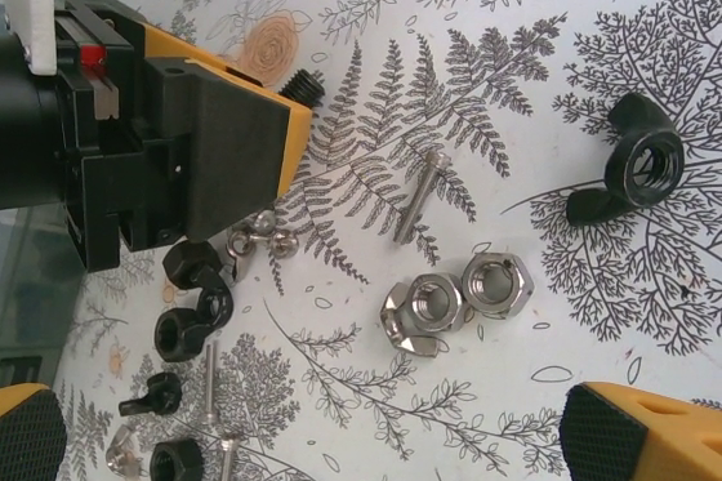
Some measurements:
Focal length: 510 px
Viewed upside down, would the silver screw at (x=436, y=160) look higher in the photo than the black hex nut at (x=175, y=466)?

no

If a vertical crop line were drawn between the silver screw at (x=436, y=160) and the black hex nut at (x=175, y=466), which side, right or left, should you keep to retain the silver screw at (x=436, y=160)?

right

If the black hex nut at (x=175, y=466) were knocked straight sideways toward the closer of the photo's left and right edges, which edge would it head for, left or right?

left

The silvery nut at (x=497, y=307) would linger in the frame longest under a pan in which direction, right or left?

right

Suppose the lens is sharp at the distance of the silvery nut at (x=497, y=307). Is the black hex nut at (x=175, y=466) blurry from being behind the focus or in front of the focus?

behind the focus

